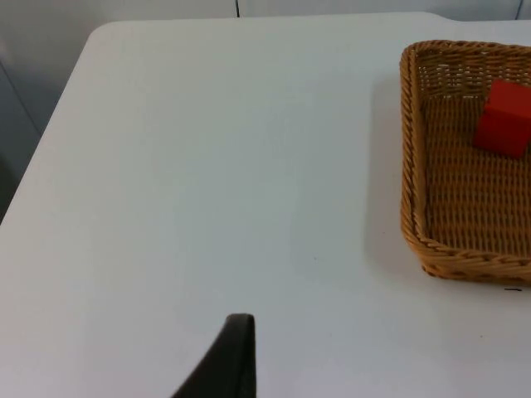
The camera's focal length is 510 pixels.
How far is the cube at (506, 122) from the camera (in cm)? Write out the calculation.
True size ≈ 6.9 cm
Opposite edges: (498, 154), (517, 84)
Size in pixels = sqrt((517 - 498)^2 + (154 - 84)^2) = 73 px
Distance from the camera = focal length * true size / size in pixels = 510 * 6.9 / 73 = 48.2 cm
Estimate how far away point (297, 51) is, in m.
0.68
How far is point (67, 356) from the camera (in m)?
0.42
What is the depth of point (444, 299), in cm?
43.4
